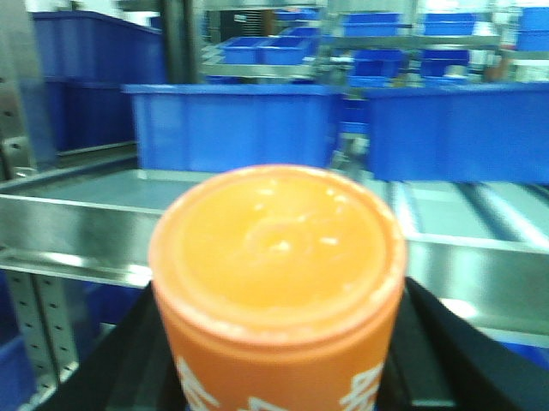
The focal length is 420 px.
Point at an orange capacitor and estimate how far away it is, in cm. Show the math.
Location: (276, 258)
Endpoints: (153, 288), (403, 288)
Size in pixels = 403 − 153 = 250 px
True size ≈ 4.5 cm
Depth = focal length × true size / size in pixels = 420 × 4.5 / 250 = 7.6 cm
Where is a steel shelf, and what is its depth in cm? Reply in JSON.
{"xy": [78, 226], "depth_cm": 51.1}
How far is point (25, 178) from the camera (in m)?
0.644
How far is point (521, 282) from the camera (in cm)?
40.2
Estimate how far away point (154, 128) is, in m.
0.741
